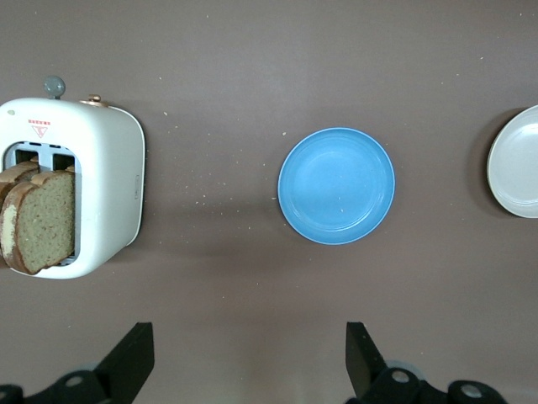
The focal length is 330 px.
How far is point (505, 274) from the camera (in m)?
0.625
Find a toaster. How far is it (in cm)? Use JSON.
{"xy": [90, 135], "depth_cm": 37.9}
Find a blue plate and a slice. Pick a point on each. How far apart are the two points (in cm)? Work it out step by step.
Blue plate: pixel (337, 174), depth ≈ 56.0 cm
Slice: pixel (38, 209), depth ≈ 34.6 cm
Offset across the image ≈ 36.7 cm
Depth offset = 56.0 − 34.6 = 21.4 cm
Straight-line distance = √(offset across the image² + depth offset²) = √(36.7² + 21.4²) = 42.5 cm
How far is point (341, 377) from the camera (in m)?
0.655
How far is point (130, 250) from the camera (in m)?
0.575
